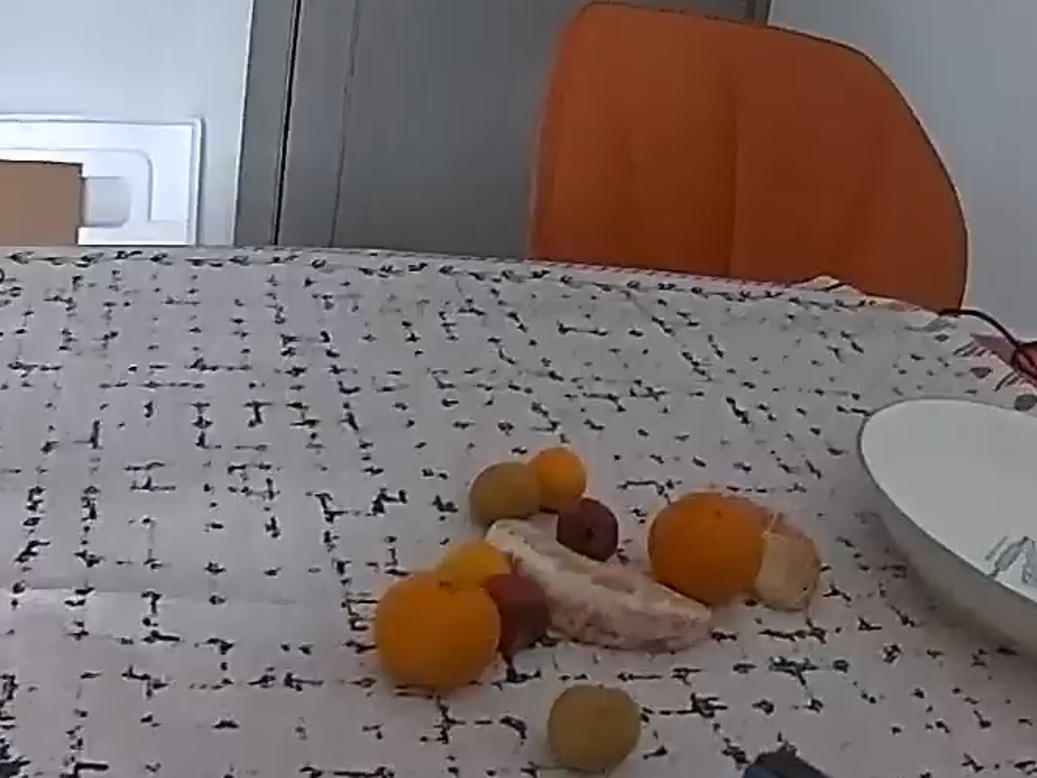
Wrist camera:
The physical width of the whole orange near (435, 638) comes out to thirty-nine millimetres.
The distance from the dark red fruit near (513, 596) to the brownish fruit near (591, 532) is sixty-two millimetres.
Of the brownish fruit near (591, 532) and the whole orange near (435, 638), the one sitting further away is the brownish fruit.
